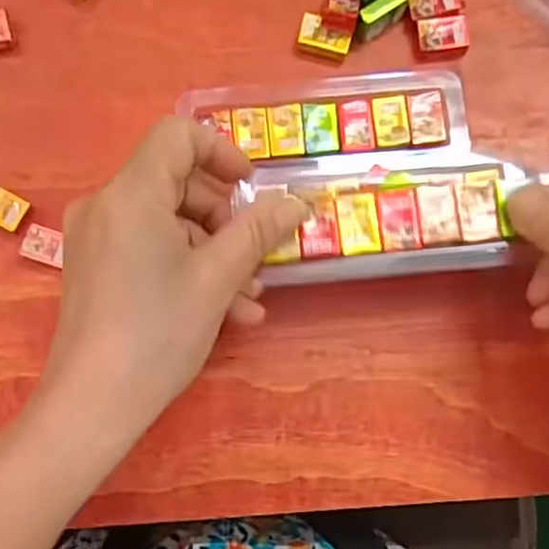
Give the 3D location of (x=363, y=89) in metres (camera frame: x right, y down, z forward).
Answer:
(0.044, -0.090, 0.339)

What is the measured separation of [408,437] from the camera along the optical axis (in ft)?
1.01

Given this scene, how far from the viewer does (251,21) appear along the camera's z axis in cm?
35.2

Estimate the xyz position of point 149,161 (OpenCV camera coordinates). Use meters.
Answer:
(-0.045, -0.039, 0.238)

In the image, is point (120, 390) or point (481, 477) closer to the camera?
point (120, 390)

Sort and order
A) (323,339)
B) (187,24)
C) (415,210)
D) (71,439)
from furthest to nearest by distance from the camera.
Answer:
(187,24), (323,339), (415,210), (71,439)

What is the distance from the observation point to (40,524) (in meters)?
0.21

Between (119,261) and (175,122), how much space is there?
5.7 cm

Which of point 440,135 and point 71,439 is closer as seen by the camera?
point 71,439

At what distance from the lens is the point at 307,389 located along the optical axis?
0.31 meters

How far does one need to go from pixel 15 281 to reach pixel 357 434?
17.9cm

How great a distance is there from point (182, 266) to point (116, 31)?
17.0 centimetres

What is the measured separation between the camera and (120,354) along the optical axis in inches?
8.64

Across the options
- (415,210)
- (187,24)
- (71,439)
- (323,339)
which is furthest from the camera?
(187,24)

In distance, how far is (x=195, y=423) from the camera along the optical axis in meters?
0.30

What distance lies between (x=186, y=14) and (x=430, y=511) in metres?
0.30

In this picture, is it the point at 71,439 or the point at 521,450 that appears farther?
the point at 521,450

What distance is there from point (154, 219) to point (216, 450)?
0.409 ft

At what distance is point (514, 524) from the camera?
1.203 ft

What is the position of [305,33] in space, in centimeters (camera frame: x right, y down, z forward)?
(1.5, -11.7, 34.1)

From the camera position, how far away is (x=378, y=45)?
0.35m

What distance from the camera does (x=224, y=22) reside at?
35.2 centimetres

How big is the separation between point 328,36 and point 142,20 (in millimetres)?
94
